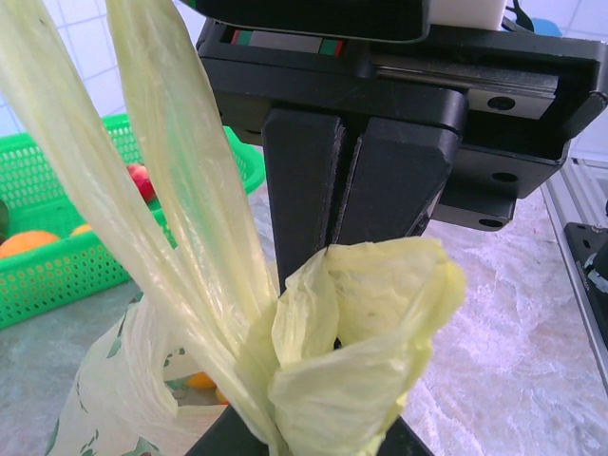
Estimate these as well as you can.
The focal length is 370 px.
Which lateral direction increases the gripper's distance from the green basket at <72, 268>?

right

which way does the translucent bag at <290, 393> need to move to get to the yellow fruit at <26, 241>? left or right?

left

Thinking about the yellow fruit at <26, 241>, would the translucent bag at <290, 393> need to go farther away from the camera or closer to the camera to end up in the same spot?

farther

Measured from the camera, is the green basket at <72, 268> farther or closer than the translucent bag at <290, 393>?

farther

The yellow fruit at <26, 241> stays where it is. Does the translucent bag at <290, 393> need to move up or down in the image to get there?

up

